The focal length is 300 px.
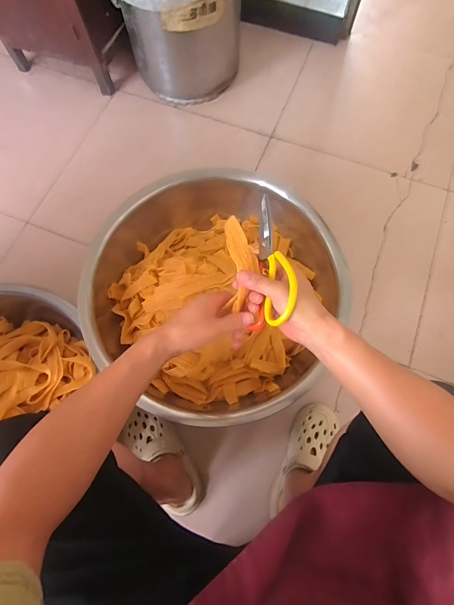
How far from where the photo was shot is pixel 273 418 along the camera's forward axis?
0.777m

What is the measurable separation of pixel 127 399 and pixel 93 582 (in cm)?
21.8

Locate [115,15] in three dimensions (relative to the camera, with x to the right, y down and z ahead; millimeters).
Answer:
(-361, -933, 981)

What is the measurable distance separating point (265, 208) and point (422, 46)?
1317 millimetres

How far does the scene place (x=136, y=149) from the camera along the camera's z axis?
1084 millimetres

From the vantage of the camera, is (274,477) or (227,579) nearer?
(227,579)

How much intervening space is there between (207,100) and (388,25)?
826 millimetres

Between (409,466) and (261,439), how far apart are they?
18.86 inches

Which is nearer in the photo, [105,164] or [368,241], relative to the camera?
[368,241]

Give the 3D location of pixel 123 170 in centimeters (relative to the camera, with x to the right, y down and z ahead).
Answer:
(-36.5, -46.3, 106.0)

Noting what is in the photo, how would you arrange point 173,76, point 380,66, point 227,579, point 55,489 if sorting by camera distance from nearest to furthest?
point 55,489
point 227,579
point 173,76
point 380,66

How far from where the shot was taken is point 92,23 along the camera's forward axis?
3.101ft

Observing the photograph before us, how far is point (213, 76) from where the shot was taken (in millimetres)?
1007

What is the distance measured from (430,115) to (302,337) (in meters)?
1.174

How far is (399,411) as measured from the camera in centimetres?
33.5

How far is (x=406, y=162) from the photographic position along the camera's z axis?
100.6 cm

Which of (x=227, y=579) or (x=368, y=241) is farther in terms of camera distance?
(x=368, y=241)

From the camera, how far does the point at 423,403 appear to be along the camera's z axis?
12.73 inches

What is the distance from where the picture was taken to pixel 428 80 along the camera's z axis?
1.125m

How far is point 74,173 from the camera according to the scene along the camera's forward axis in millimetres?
1042

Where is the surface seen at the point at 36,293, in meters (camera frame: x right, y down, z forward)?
(-0.436, -0.020, 0.688)

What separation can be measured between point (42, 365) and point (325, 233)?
759mm

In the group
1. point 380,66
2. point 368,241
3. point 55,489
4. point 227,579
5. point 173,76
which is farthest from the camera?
point 380,66
